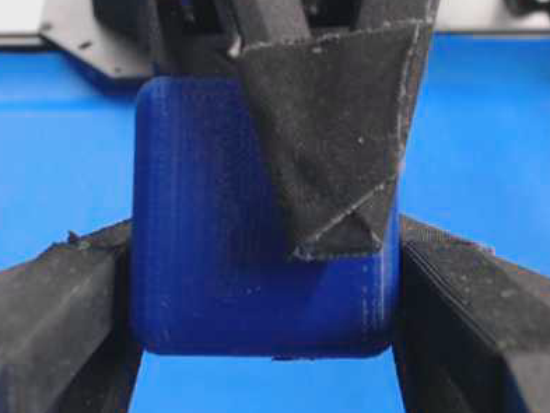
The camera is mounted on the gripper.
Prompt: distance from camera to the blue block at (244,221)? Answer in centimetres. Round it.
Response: Around 13 centimetres.

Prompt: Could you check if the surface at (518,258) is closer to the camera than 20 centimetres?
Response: No.

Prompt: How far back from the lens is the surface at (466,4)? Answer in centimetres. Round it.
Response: Around 73 centimetres.

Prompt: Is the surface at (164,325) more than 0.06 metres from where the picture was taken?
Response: Yes.

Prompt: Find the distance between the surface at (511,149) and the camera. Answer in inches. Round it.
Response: Around 24 inches.

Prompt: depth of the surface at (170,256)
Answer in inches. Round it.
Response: Around 5 inches.

